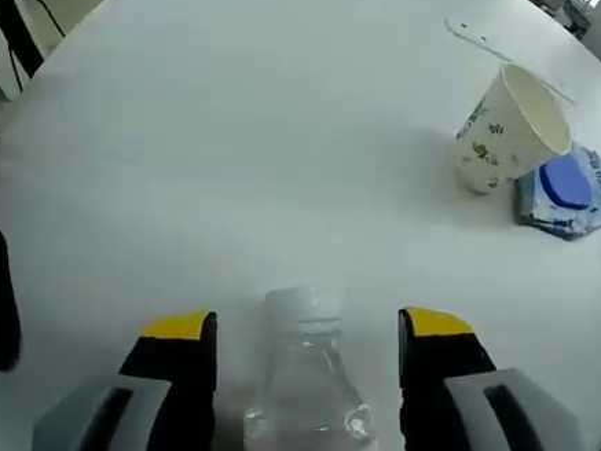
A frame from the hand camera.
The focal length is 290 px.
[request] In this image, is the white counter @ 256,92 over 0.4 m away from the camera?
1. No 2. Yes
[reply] 1. No
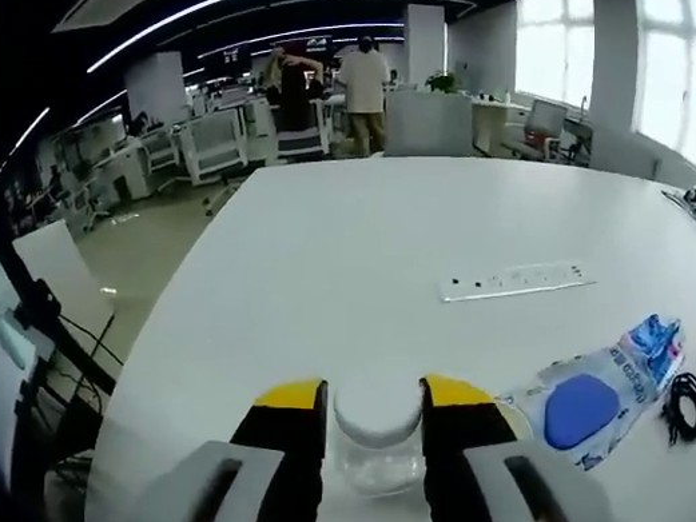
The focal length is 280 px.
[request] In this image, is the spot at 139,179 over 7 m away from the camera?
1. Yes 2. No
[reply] 2. No
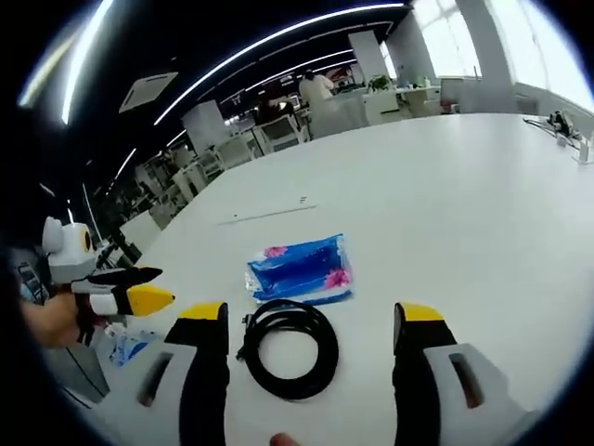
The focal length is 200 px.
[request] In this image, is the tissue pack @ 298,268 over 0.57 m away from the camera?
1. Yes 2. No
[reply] 2. No
